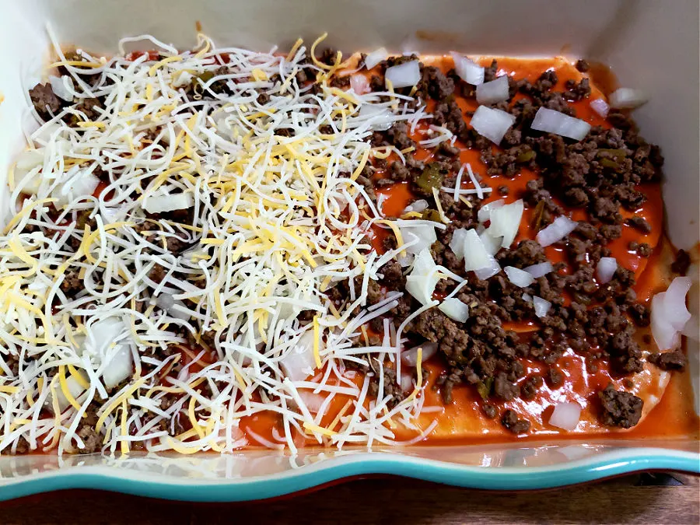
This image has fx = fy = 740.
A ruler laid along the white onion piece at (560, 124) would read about 0.9 in.
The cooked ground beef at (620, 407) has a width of 0.7 in.
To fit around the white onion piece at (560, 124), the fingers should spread 0.4 in.
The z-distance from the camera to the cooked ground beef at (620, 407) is 10.6 in.
